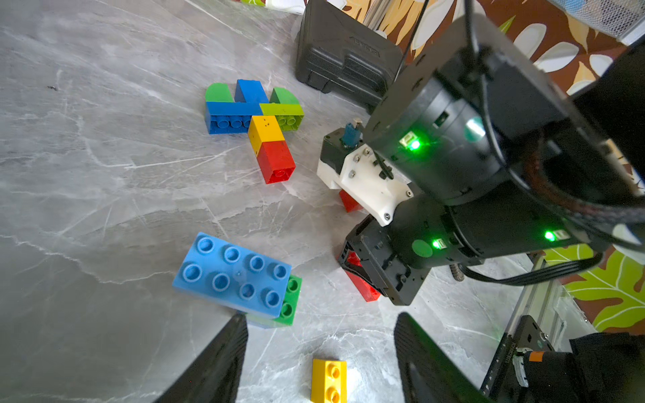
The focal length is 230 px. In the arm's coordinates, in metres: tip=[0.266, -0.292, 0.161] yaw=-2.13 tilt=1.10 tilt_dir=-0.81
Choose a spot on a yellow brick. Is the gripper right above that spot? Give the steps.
Yellow brick: pixel (328, 380)
Spot straight below the gripper: (250, 341)
Error right in the image ~ 0.068 m
Error up in the image ~ -0.027 m
Image right, in the arm's axes = (cos(yaw), sin(yaw)) = (cos(-2.13), sin(-2.13)) = (-0.531, -0.848)
Image up, in the arm's axes = (-sin(yaw), cos(yaw)) = (0.848, -0.531)
Move = error right * image right + error up * image up = 0.068 * (-0.531, -0.848) + (-0.027) * (0.848, -0.531) = (-0.059, -0.043) m
New position = tip + move = (0.266, -0.292) + (-0.059, -0.043) = (0.207, -0.335) m
Length of the move = sqrt((-0.059)**2 + (-0.043)**2) = 0.073 m
Lined up (within 0.02 m)? 0.073 >= 0.02, so no
